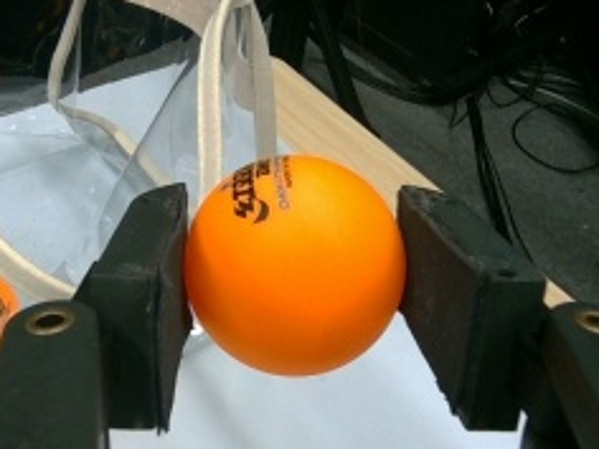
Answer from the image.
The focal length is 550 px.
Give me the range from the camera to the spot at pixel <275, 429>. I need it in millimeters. 308 mm
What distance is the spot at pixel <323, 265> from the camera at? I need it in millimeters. 86 mm
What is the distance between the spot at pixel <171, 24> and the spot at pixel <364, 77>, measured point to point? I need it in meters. 1.361 m
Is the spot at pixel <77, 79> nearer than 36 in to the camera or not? yes
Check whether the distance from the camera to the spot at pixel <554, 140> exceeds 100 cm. yes
